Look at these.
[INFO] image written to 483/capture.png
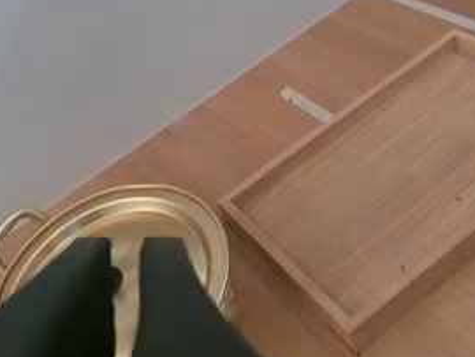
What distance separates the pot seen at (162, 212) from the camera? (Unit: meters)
about 0.485 m
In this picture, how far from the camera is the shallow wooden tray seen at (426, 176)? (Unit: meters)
about 0.512 m
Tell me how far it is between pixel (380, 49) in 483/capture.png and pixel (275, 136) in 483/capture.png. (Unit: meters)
about 0.136 m
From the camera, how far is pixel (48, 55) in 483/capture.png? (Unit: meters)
about 0.560 m
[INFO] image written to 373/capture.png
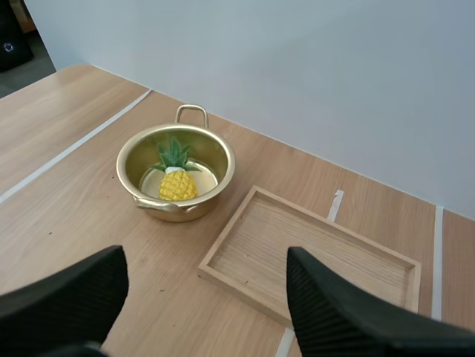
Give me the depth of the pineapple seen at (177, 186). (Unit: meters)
about 0.392 m
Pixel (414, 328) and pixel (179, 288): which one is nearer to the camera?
pixel (414, 328)
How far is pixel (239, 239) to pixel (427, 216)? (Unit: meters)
about 0.324 m
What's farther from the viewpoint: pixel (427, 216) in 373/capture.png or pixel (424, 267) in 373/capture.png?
pixel (427, 216) in 373/capture.png
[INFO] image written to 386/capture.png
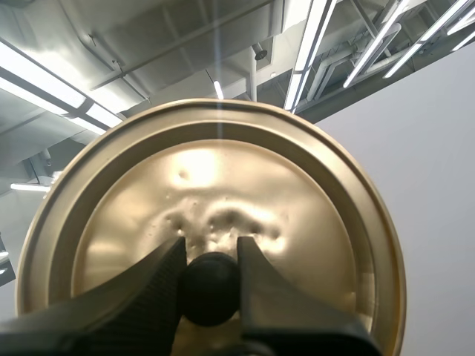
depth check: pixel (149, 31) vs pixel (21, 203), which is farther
pixel (21, 203)
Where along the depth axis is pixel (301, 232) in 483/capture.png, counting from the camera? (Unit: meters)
about 0.513 m
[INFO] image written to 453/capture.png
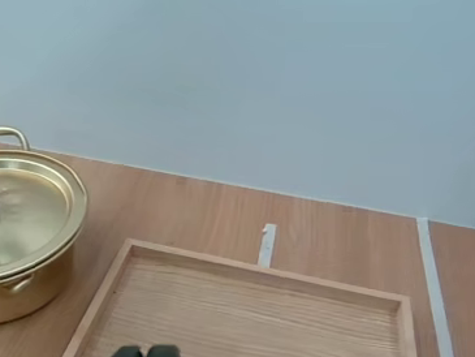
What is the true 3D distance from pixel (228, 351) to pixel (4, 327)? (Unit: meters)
about 0.184 m
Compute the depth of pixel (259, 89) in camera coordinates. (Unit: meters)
about 0.520 m
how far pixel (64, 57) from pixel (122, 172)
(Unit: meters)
about 0.139 m
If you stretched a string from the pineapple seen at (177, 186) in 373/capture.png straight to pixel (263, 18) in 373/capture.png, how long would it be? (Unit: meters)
about 0.277 m
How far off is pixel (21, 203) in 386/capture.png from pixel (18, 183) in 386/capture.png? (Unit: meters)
about 0.227 m
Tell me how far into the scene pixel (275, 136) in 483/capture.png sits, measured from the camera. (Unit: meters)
about 0.607 m
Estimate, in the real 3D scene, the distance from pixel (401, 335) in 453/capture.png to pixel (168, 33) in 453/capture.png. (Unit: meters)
about 0.349 m
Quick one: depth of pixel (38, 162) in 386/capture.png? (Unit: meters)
about 3.288 m
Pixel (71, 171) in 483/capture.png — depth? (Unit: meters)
about 0.629 m
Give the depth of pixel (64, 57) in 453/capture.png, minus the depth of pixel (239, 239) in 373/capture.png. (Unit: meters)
0.132 m
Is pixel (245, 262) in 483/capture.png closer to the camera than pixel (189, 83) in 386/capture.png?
yes
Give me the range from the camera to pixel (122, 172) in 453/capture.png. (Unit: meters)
about 0.587 m
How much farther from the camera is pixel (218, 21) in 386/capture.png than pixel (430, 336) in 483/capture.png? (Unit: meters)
1.651 m
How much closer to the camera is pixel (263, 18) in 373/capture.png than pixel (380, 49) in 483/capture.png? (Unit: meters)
0.219 m
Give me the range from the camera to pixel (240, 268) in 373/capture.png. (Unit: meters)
about 0.376 m
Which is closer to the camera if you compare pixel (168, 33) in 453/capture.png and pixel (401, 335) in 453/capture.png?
pixel (401, 335) in 453/capture.png
